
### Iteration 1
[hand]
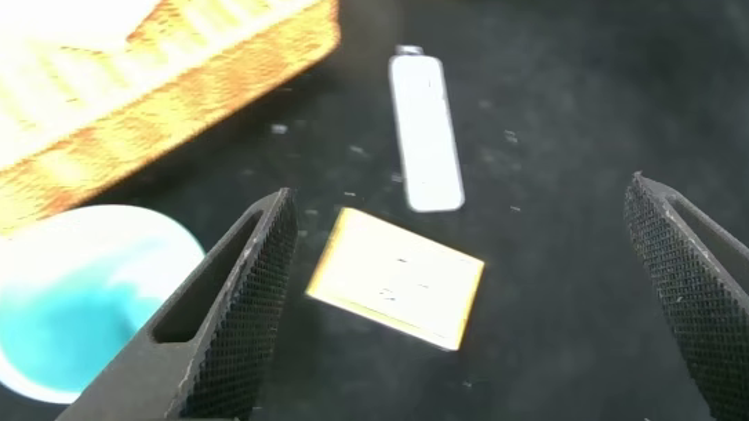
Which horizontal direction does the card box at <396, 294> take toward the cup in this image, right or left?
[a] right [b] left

b

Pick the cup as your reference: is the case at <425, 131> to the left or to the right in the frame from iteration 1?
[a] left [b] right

b

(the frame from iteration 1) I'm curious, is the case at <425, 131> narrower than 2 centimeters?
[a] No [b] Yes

a


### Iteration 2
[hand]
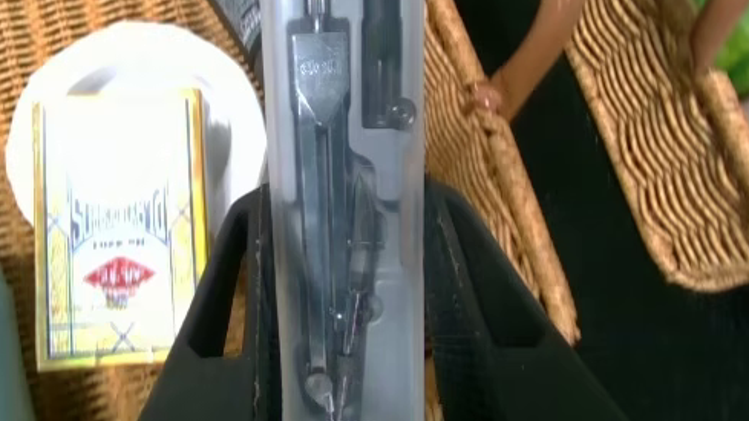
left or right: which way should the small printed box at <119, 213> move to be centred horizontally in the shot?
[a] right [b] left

a

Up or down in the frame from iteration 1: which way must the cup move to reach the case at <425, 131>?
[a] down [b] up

b

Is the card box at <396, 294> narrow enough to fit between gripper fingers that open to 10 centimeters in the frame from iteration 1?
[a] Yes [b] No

a

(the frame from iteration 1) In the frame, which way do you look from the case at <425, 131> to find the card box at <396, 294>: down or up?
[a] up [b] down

b

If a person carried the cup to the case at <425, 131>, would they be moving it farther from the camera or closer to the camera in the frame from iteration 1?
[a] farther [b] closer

a

